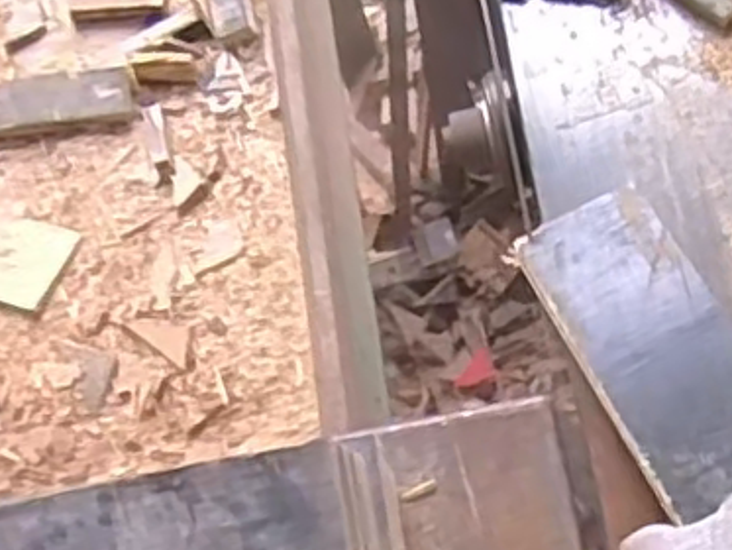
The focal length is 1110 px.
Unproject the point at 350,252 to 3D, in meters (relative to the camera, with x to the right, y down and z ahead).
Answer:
(-0.008, -0.015, 0.782)

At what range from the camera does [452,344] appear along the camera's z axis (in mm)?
1072

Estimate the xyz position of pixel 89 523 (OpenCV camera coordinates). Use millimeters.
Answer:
(-112, 104, 485)

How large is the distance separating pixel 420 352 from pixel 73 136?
0.397 meters

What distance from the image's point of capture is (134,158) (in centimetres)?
82.3

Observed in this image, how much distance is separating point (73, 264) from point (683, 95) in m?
0.421

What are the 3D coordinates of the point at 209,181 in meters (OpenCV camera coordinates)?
(-0.102, -0.062, 0.791)

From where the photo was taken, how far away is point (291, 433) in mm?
707

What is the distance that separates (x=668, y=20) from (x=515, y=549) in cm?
35.0

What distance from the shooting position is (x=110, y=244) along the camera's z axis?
31.21 inches

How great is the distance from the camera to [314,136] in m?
0.787

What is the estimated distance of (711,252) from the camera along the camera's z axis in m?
0.642

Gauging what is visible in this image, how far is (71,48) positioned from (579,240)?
0.439 metres

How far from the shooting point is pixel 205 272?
2.489ft

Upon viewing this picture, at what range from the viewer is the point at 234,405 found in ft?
2.356

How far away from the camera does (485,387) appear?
103.3 cm

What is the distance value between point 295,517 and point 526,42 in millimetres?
379

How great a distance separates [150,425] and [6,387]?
0.340 feet
